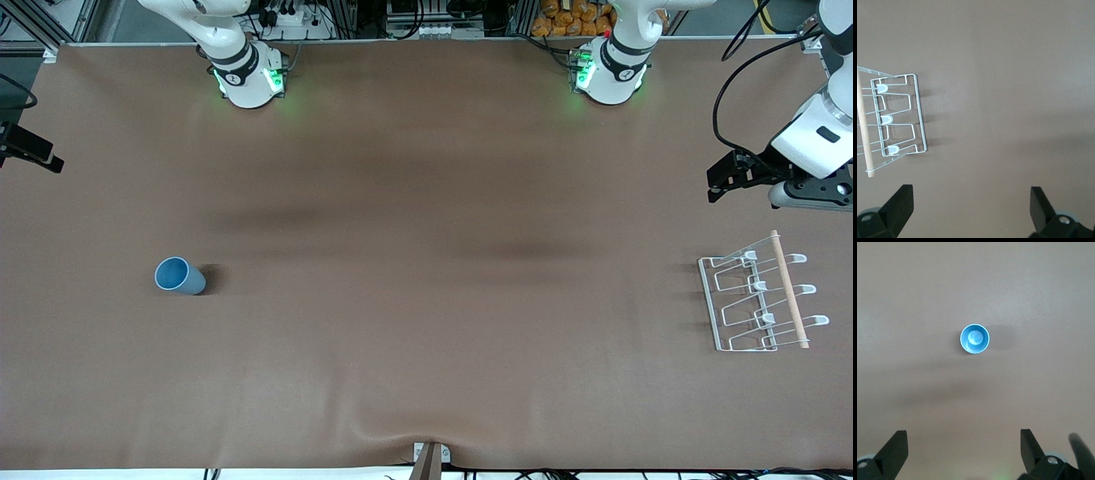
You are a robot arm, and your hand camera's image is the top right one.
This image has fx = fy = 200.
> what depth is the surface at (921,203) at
Approx. 60.6 cm.
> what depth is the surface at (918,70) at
Approx. 57.8 cm.
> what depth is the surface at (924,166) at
Approx. 59.7 cm.
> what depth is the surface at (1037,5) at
Approx. 53.3 cm.
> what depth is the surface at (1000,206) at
Approx. 58.3 cm.
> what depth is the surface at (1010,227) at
Approx. 58.5 cm.
